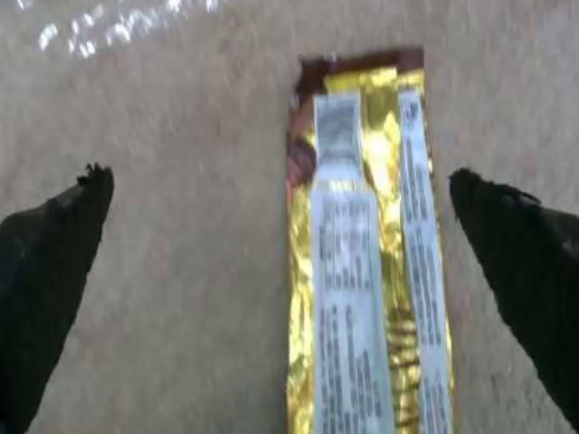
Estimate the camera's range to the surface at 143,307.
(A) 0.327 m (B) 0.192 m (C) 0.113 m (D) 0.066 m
B
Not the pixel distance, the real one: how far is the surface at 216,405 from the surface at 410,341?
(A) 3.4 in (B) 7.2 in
A
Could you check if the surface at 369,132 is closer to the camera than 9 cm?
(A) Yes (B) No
B
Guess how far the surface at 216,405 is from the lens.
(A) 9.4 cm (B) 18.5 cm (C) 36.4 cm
B
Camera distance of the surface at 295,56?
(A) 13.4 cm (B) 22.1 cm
B
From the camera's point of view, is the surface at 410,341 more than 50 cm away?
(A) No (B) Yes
A
